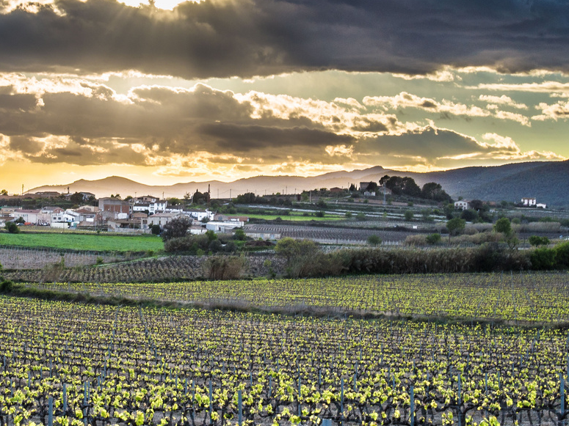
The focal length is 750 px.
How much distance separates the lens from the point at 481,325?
1719 inches

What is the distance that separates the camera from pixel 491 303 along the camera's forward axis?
52.9 metres

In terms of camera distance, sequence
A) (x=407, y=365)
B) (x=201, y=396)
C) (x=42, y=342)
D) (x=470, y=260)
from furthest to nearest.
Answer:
(x=470, y=260), (x=42, y=342), (x=407, y=365), (x=201, y=396)

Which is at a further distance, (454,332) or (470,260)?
(470,260)

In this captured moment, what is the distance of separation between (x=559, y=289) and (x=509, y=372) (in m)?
39.4

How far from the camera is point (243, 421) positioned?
1674 centimetres

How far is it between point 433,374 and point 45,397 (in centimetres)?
1263

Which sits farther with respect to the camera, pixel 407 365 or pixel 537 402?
pixel 407 365

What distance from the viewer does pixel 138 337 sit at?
119 ft

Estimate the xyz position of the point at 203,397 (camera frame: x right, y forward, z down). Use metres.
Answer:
(-2.08, 18.75, 4.62)

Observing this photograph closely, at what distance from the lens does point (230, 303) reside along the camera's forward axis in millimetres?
52385

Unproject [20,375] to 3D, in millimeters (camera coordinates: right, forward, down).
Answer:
(-9082, 24986, 5611)

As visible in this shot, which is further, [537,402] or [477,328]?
[477,328]

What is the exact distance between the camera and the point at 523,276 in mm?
74608

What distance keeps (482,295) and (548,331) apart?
1745 centimetres

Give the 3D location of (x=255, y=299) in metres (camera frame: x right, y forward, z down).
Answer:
(-2.25, 54.27, 6.26)

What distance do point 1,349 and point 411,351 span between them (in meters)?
17.4

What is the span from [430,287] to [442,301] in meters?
10.0

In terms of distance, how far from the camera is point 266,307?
5048 cm

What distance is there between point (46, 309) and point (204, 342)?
18830 mm

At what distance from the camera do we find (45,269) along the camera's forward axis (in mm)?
71645

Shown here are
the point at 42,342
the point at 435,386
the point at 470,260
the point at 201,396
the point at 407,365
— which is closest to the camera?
the point at 201,396

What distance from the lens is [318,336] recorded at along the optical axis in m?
37.5
